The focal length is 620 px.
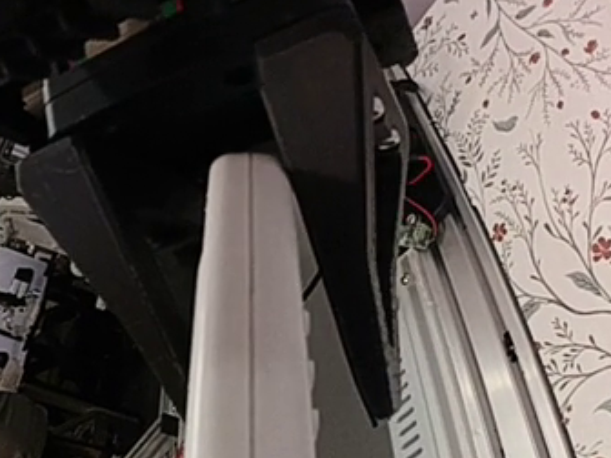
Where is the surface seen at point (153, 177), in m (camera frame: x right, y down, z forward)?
(-0.038, -0.013, 0.152)

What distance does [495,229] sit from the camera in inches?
16.63

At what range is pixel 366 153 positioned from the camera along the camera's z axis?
116mm

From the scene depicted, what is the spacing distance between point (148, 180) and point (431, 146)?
16.28 inches

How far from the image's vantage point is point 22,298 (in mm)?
3607

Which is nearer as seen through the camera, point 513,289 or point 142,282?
point 142,282

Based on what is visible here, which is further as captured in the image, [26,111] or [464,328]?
[464,328]

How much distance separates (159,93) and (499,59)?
42.8 cm

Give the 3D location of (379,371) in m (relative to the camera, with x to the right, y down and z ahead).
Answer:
(0.015, 0.028, 0.122)

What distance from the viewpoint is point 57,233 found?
0.13 metres

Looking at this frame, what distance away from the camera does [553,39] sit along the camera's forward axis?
1.445ft

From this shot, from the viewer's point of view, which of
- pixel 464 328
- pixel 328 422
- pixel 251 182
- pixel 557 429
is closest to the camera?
pixel 251 182

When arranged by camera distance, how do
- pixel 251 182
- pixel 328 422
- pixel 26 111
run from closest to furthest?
pixel 251 182
pixel 26 111
pixel 328 422

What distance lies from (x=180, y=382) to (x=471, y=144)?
0.40 m

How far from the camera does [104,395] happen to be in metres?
3.46

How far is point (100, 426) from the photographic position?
313.9 cm

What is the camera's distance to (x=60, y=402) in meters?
3.11

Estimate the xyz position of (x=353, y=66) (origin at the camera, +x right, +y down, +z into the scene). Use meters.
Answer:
(0.009, -0.031, 0.115)

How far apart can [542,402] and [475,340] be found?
7.7cm

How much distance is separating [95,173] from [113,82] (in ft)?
0.07

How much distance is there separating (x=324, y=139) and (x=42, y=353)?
377.7cm

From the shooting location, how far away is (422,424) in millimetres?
401

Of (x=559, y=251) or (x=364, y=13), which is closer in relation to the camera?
(x=364, y=13)
